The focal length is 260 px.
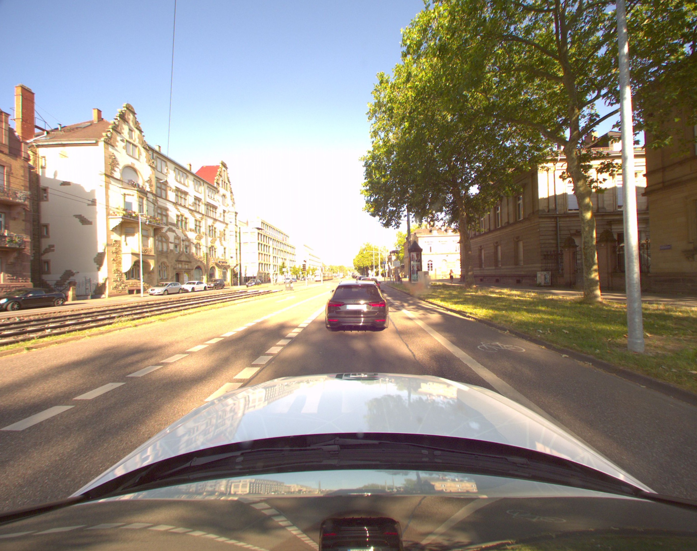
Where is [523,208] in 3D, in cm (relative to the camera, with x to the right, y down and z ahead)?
(1435, -543, 2195)

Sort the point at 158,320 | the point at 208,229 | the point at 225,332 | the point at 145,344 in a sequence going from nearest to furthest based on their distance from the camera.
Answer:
1. the point at 145,344
2. the point at 225,332
3. the point at 158,320
4. the point at 208,229

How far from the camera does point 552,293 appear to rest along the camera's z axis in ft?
45.4

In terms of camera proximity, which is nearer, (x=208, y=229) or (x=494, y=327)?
(x=494, y=327)

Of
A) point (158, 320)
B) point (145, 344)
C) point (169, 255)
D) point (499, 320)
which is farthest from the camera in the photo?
point (169, 255)

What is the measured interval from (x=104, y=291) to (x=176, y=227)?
14.4 meters

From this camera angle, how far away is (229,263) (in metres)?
52.7

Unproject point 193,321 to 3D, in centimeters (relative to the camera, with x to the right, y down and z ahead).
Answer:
(-575, 167, 937)

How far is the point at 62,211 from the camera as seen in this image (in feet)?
88.8

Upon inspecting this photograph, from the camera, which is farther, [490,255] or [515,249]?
[490,255]

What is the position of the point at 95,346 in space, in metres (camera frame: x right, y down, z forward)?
(-5.82, 1.63, 5.89)

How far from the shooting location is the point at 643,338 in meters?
5.01

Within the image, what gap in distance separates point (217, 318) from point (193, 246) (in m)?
38.4

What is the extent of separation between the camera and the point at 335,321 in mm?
6898

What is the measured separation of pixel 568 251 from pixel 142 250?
40830 mm

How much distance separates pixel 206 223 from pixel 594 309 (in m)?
50.9

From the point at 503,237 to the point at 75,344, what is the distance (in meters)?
28.5

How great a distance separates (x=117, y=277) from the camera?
1104 inches

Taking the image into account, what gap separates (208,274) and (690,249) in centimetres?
5244

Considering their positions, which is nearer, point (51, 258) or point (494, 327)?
point (494, 327)

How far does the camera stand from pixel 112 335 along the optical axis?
23.0 feet

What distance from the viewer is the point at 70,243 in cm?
2704

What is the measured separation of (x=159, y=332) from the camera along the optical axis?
7.33m
